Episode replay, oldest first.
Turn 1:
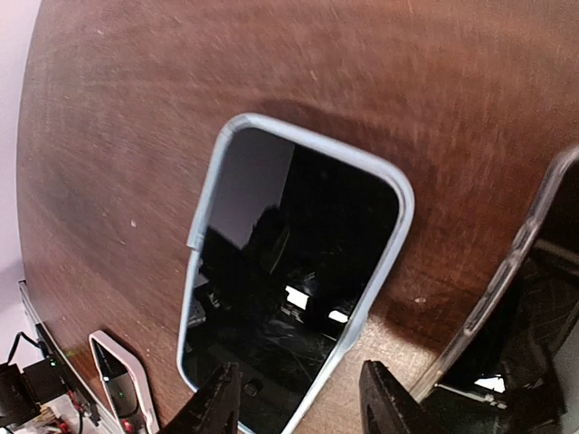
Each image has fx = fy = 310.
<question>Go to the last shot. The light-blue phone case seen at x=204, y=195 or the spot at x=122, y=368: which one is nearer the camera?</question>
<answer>The light-blue phone case seen at x=204, y=195</answer>
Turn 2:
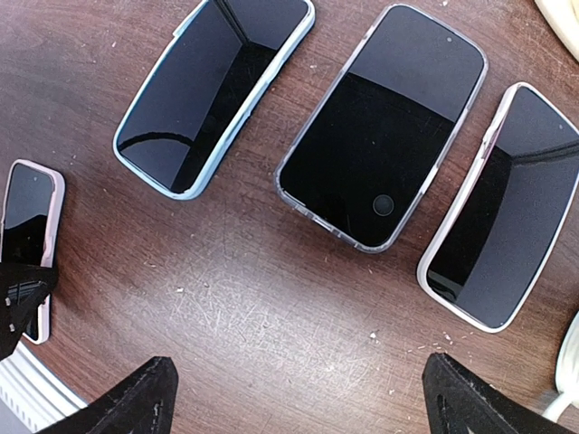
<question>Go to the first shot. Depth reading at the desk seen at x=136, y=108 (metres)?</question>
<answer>0.155 meters</answer>
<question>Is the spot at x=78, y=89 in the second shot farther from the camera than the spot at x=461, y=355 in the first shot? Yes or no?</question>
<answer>Yes</answer>
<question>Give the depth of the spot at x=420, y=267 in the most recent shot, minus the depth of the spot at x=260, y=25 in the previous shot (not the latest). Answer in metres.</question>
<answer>0.047 meters</answer>
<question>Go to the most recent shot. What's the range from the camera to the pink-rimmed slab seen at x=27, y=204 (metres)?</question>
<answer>0.184 meters</answer>
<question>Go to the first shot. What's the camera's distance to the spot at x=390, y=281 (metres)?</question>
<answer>0.103 meters</answer>
